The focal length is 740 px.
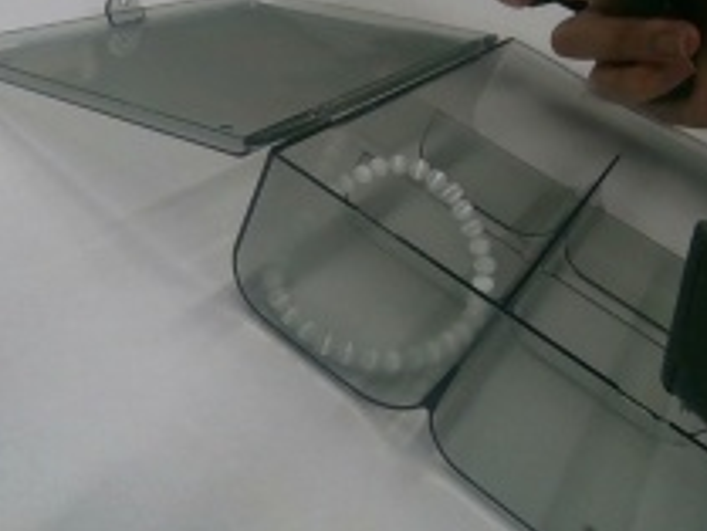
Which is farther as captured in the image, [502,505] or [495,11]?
[495,11]

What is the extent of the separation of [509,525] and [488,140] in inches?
7.69

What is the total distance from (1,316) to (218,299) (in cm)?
5.5

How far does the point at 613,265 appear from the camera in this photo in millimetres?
289

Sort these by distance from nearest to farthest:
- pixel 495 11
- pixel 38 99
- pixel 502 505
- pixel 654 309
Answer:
1. pixel 502 505
2. pixel 38 99
3. pixel 654 309
4. pixel 495 11

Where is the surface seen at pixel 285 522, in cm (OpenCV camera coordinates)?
(-1.4, 5.2, 15.0)

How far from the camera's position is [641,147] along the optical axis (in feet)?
1.006

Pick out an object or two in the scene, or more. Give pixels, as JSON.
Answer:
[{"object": "white bead bracelet", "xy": [390, 262]}]

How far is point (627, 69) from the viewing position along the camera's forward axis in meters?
0.368

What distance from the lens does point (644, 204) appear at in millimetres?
314

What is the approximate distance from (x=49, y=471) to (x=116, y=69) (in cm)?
16.1

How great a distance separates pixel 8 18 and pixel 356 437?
20.3 centimetres

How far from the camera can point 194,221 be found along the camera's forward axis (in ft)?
0.691

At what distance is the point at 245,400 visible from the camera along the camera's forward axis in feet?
0.555

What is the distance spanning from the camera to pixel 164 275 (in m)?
0.188

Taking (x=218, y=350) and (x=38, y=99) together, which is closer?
(x=218, y=350)

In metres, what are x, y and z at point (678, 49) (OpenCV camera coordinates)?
(0.135, -0.092, 0.334)

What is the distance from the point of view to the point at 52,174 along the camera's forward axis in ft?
0.658
